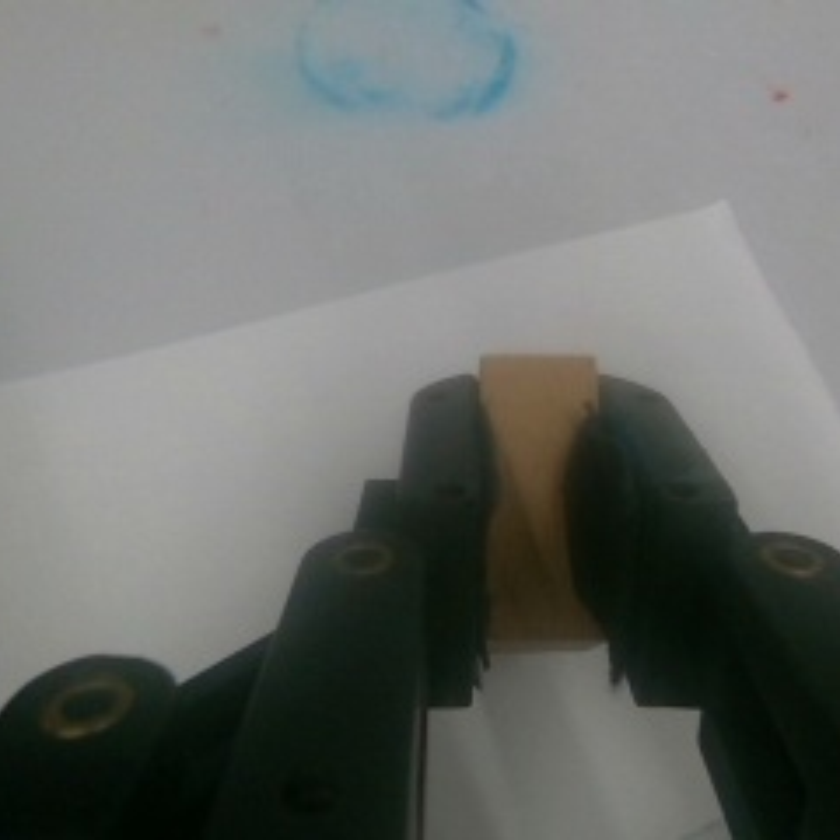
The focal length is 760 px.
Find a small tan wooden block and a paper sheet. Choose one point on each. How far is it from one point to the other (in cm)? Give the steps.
Small tan wooden block: at (537, 386), depth: about 10.2 cm
Paper sheet: at (166, 463), depth: about 12.8 cm
Offset in the image plane: about 6.1 cm
Depth offset = 12.8 - 10.2 = 2.6 cm
Total distance = sqrt(offset in the image plane^2 + depth offset^2) = sqrt(6.1^2 + 2.6^2) = 6.6 cm
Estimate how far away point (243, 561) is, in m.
0.123
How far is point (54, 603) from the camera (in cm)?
11.8
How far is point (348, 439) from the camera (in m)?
0.132
